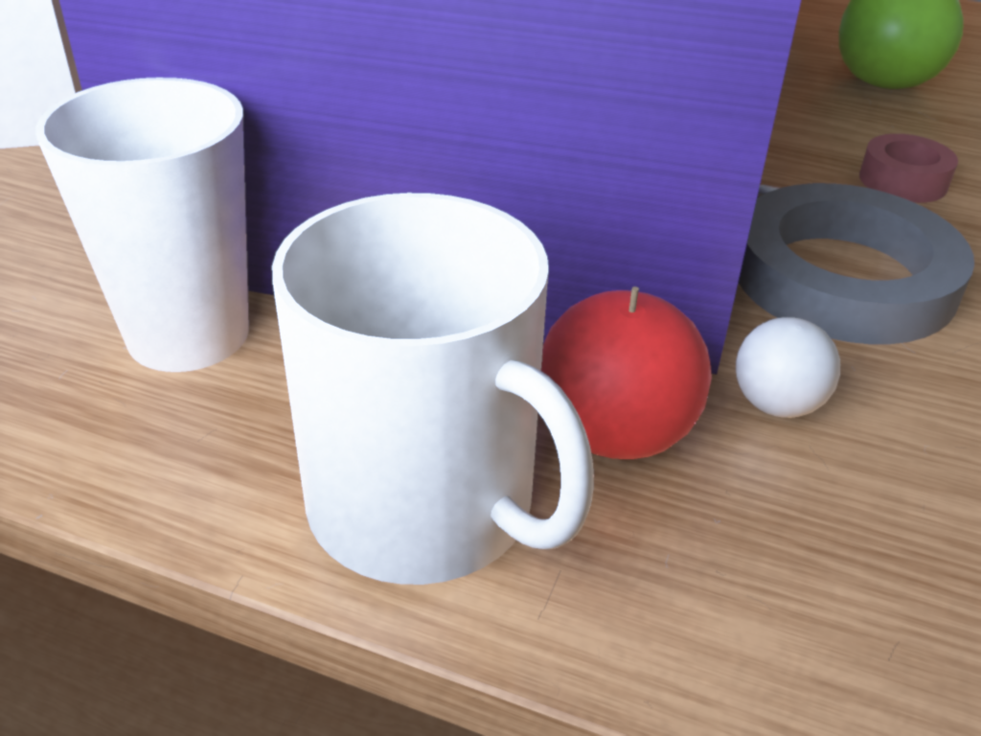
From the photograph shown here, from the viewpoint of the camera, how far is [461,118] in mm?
400

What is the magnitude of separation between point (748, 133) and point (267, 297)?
24.4cm

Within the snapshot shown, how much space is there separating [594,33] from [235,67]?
154 millimetres

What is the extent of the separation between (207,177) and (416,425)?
15.0 cm

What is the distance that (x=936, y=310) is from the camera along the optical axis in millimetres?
462

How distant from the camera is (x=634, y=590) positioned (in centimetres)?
35.1

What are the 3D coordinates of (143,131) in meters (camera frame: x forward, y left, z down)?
(0.429, 0.153, -0.104)

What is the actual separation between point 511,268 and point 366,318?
64 millimetres

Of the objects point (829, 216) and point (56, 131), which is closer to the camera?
point (56, 131)

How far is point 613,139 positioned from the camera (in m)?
0.39

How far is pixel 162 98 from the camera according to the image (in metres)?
0.42

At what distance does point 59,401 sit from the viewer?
42.2 cm

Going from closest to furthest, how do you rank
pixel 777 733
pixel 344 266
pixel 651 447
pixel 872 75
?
1. pixel 777 733
2. pixel 344 266
3. pixel 651 447
4. pixel 872 75

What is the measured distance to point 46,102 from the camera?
58.8cm

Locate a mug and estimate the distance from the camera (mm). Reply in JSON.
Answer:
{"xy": [424, 409], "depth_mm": 298}

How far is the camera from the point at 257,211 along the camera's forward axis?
0.46m

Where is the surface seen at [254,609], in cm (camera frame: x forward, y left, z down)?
(34.4, 8.3, 8.5)

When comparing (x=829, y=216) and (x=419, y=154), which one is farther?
(x=829, y=216)
